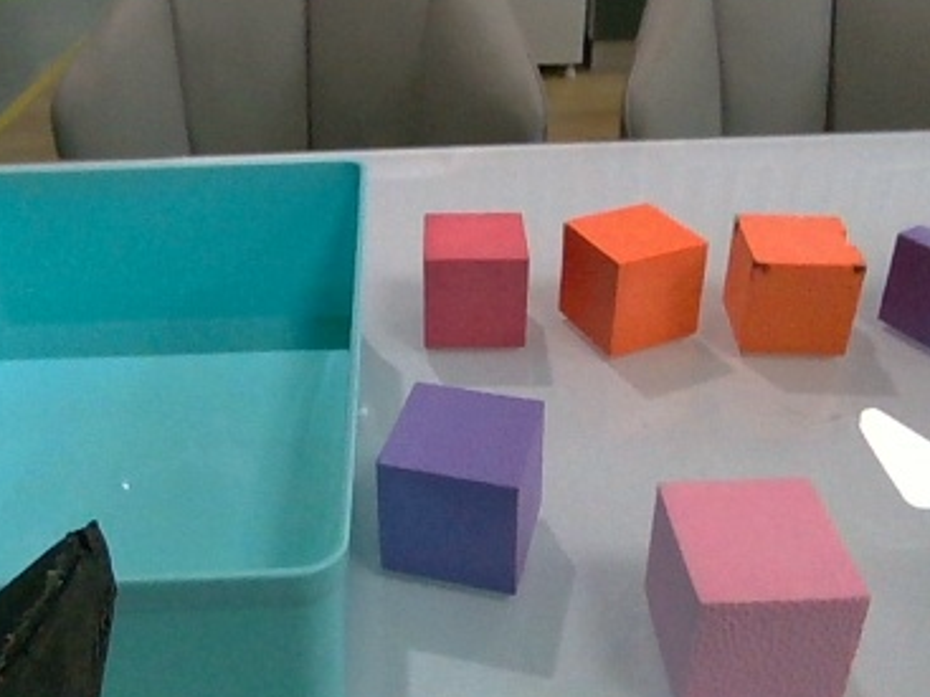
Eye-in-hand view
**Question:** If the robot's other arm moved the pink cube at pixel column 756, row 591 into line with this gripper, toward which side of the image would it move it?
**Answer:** left

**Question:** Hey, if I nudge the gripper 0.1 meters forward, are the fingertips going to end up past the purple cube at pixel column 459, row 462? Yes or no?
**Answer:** no

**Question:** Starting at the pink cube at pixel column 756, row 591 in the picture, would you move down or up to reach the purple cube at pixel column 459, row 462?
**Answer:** up

